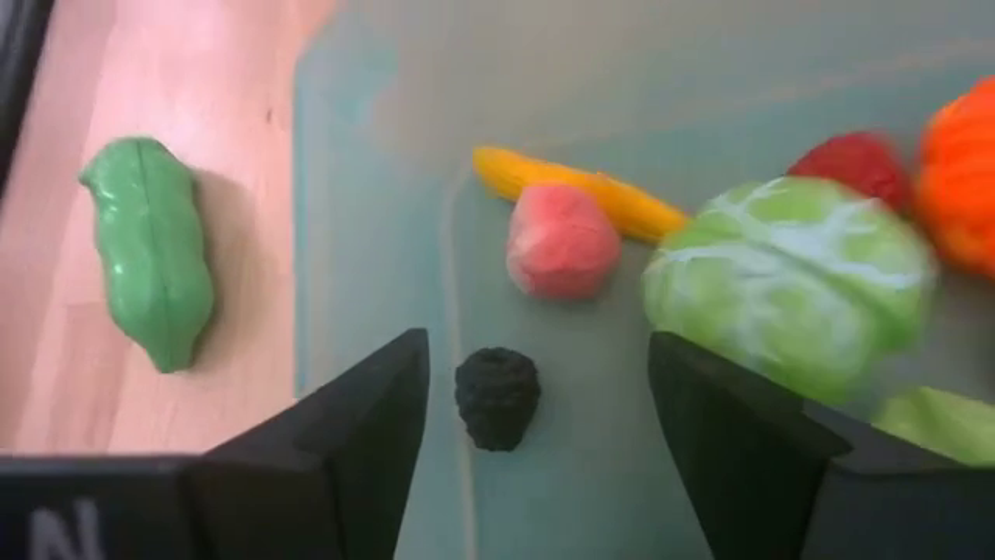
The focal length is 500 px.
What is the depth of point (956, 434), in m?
0.10
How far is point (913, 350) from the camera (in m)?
0.12
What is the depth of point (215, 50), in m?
0.22
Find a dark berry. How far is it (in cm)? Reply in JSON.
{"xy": [499, 391], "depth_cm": 12.9}
